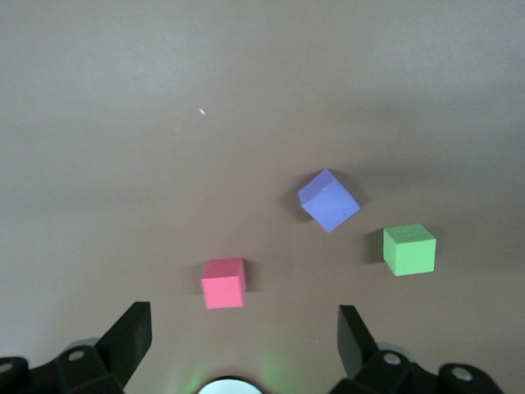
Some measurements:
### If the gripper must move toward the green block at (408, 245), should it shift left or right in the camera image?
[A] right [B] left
[A]

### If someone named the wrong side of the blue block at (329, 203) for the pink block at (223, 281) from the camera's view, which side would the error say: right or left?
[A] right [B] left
[A]

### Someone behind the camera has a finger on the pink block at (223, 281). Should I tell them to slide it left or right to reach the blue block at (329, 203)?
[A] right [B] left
[A]

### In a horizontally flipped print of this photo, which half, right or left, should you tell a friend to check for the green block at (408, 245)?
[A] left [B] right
[A]

